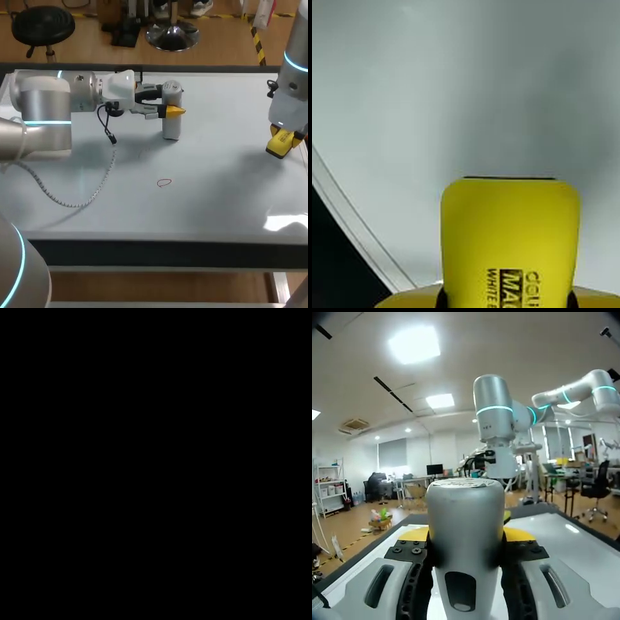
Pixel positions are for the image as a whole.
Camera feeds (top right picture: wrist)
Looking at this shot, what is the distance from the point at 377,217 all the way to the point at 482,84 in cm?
10.5

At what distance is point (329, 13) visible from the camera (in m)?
0.187

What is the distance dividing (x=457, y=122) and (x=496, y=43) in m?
0.053

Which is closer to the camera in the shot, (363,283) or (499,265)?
(499,265)

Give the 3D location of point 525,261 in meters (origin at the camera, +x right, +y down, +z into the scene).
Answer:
(0.018, 0.034, 0.087)

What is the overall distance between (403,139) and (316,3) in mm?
141

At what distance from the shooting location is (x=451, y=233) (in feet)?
0.302

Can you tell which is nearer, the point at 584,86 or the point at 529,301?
the point at 529,301

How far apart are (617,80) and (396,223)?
162 mm

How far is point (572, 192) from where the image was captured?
8.8cm

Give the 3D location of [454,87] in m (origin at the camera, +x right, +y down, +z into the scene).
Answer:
(-0.007, -0.039, 0.171)

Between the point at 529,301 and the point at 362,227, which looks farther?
the point at 362,227

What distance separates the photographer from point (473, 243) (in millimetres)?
90

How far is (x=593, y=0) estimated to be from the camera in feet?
0.521

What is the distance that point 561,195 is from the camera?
0.088 metres

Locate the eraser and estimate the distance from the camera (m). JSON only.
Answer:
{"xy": [508, 268], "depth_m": 0.087}

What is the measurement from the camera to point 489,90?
16.8cm

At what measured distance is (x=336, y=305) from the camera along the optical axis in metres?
0.183
